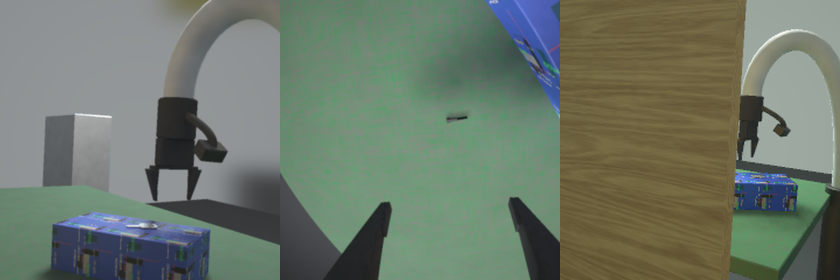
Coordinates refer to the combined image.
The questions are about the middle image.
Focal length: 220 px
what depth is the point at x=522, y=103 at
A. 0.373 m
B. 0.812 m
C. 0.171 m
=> C
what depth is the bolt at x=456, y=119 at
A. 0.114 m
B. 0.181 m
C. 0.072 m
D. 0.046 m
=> B
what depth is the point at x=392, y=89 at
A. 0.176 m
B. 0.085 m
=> A
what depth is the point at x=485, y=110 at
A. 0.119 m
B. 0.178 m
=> B
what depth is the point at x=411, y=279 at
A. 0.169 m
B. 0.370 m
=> B
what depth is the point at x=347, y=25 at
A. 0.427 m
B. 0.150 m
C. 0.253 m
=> B
